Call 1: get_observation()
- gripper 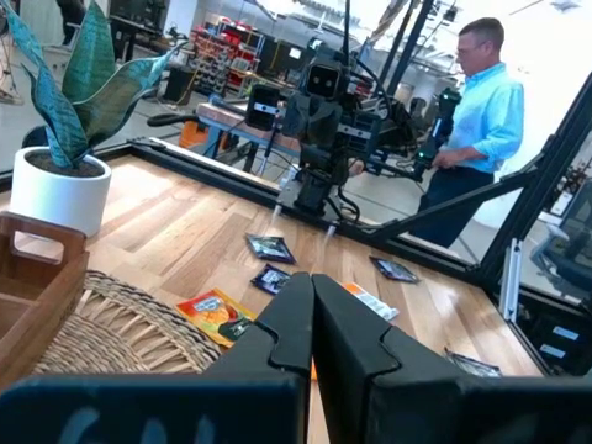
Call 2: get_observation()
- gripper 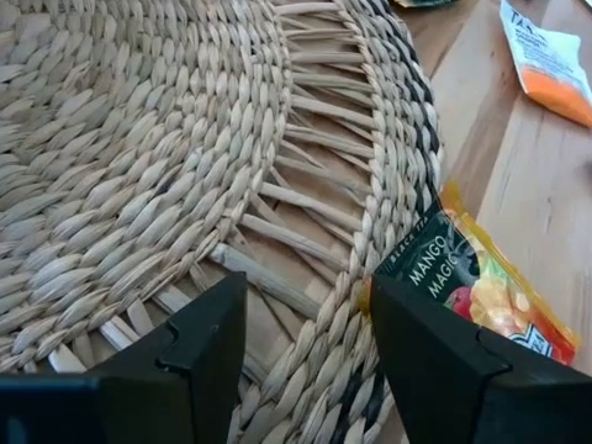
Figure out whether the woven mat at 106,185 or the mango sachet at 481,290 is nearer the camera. the woven mat
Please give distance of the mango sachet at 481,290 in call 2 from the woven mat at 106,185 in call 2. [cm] about 12 cm
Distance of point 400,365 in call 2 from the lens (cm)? about 9 cm
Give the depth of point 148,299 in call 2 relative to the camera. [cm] about 10 cm
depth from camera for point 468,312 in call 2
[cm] about 13 cm
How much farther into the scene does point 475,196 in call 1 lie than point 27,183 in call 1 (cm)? about 34 cm
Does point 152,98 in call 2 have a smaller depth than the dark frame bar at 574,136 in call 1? yes
